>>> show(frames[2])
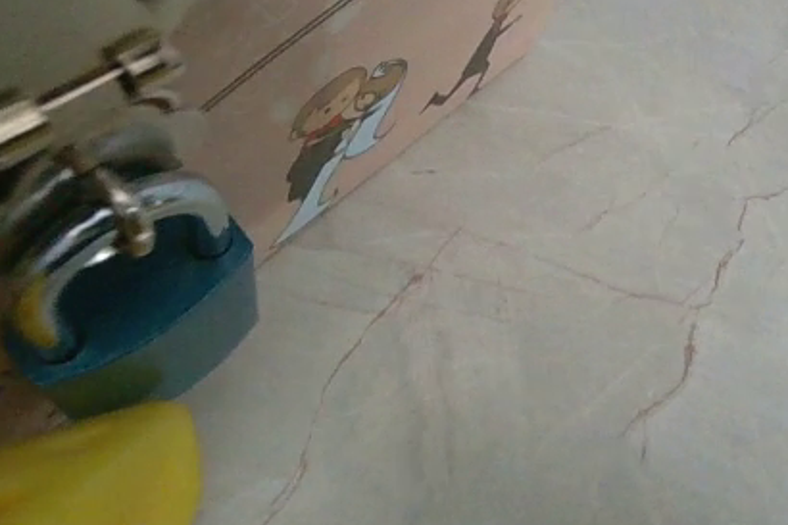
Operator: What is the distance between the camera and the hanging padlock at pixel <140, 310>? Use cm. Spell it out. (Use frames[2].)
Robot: eight centimetres
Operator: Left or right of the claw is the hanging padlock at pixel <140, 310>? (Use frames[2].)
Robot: left
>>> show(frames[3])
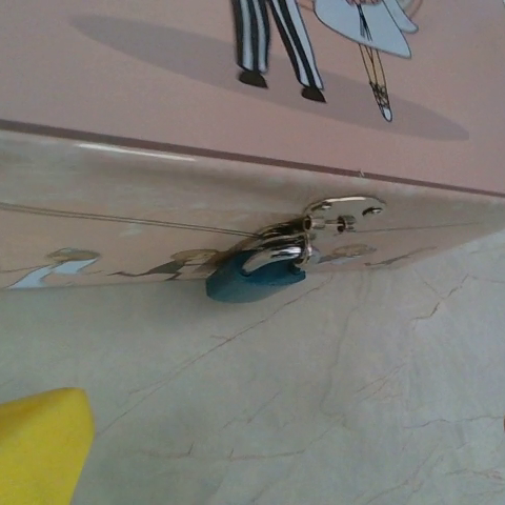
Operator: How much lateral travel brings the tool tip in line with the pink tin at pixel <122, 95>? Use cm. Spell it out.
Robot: three centimetres left
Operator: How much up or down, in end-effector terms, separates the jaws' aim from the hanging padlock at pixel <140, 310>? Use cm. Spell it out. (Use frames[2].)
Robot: two centimetres up
